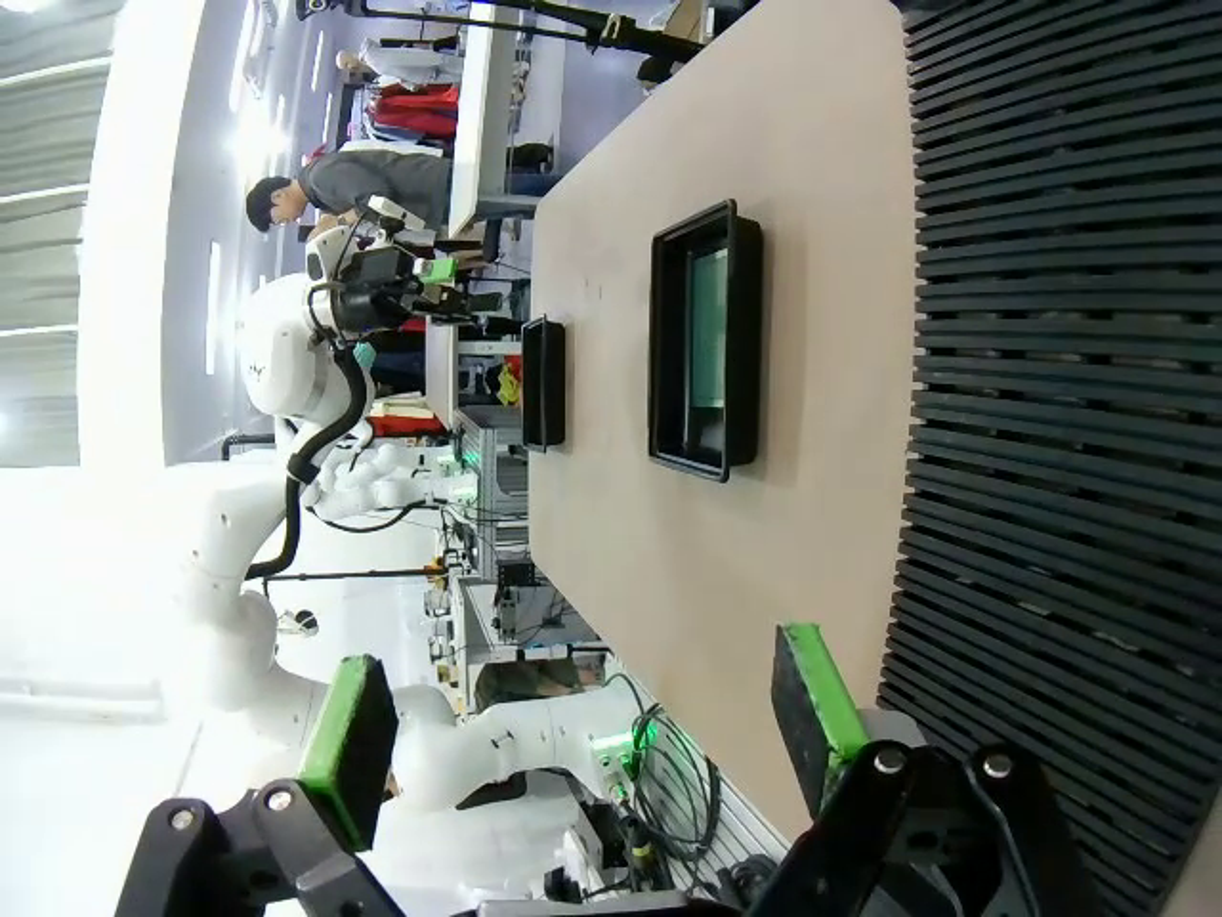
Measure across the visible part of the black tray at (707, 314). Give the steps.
Physical size ≈ 19.2 cm
Edges: (702, 474), (708, 208)
Size in the image = √((708 − 702)² + (474 − 208)²) = 266 px
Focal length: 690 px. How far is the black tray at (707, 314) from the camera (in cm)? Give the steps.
Depth = focal length × physical size ÷ size in the image = 690 × 19.2 ÷ 266 = 49.8 cm
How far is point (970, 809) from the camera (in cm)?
8.8
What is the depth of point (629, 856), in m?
0.997
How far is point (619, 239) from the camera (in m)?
0.716
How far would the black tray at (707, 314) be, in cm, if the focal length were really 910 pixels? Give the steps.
Depth = focal length × physical size ÷ size in the image = 910 × 19.2 ÷ 266 = 65.7 cm
